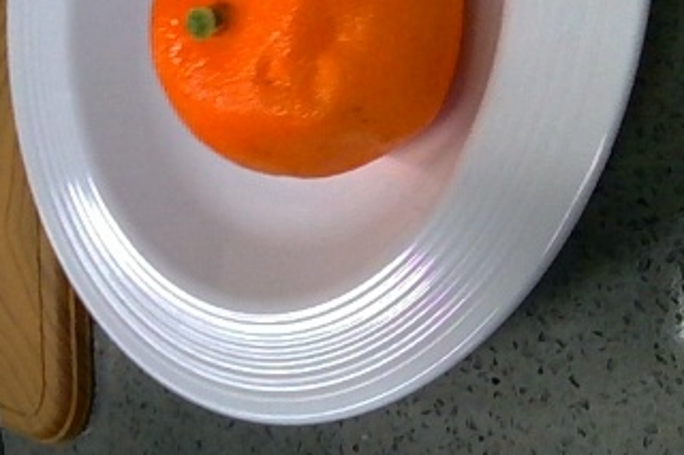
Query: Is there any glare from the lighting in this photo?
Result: Yes, bright reflections shine along the ridged rim of the white dish.
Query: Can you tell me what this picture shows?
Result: An orange citrus fruit with a green stem end sits in a white ridged dish on a speckled grey surface, with the edge of a wooden item at the left.
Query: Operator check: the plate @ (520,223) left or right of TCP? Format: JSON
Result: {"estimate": "right"}
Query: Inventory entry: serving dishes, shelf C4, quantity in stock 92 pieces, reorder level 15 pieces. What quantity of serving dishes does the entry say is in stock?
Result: The entry lists 92 pieces in stock.
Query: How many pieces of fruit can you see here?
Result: There is one piece of fruit in view.
